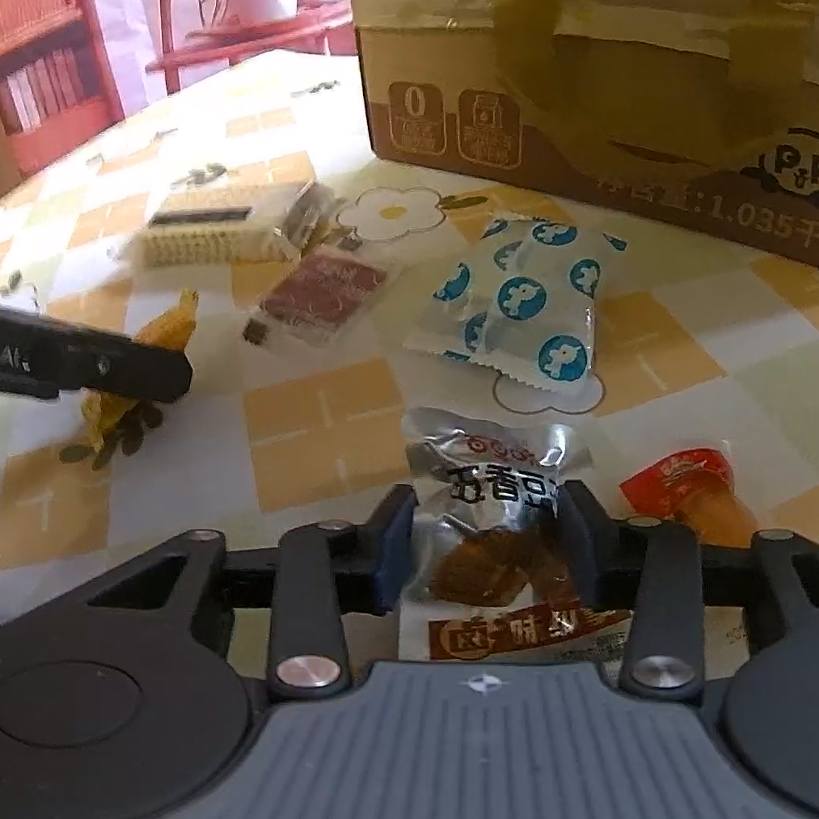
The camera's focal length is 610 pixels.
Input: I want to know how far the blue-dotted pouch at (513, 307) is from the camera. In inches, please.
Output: ~8.7 inches
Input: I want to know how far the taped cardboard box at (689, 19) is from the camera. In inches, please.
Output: ~8.9 inches
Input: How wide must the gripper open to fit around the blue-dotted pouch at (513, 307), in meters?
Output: ~0.058 meters
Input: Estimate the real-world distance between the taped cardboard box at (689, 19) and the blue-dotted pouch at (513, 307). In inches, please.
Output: ~6.0 inches
